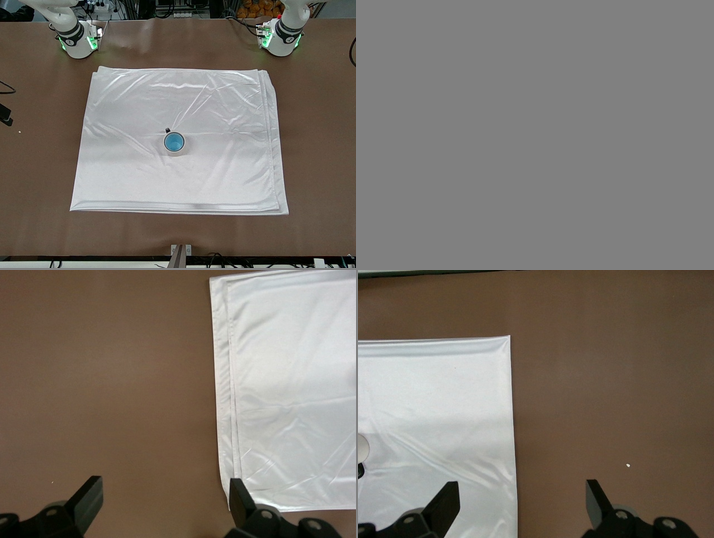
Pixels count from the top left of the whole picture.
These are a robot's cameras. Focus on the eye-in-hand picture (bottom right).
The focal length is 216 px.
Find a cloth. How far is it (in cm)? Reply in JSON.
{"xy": [435, 399], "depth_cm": 57.0}
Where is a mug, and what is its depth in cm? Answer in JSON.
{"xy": [362, 447], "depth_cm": 57.0}
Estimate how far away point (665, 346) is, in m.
0.551
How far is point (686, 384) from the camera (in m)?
0.555
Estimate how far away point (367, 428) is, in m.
0.578
